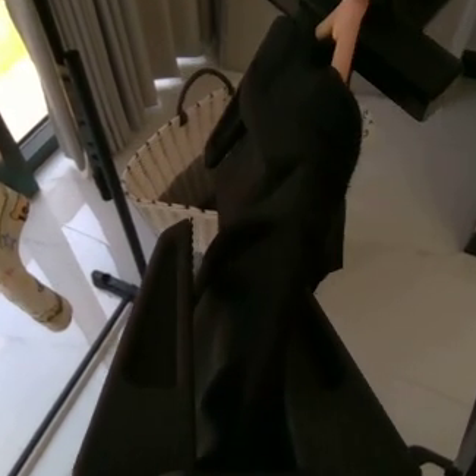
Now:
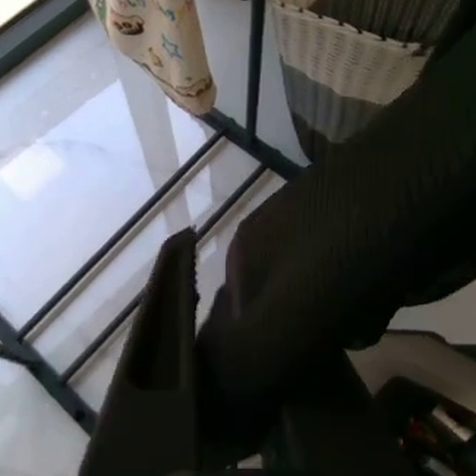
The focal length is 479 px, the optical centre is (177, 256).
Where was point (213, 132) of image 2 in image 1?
[120, 300]
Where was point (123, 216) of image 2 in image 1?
[49, 400]
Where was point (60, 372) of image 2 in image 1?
out of view
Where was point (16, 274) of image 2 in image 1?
out of view
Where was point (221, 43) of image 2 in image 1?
[114, 219]
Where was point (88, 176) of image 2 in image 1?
[9, 368]
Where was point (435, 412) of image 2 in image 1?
out of view
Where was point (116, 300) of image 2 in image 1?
out of view
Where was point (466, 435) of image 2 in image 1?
out of view
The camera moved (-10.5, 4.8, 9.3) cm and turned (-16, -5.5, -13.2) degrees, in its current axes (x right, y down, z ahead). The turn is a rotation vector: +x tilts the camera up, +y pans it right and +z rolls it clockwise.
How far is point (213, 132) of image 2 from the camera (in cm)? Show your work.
Match in image 1: (120, 300)
Lens distortion: small
Without the rotation = (120, 300) rotated by (16, 5.5, 13.2) degrees = (173, 157)
Shift in x = 173 - 213 = -40 px
Pixels from centre = 173 - 177 = -4 px
Depth = (focal length * move right - pixels from centre * move ahead) / shift = (479 * (-10.5) - (-4) * 9.3) / (-40) = (-5029.5 - (-37.2)) / (-40) = -4992.3 / (-40) = 124.8 cm
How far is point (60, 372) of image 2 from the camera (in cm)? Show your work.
Match in image 1: out of view, so can't triangulate
Depth by eye ≈ 102.4 cm
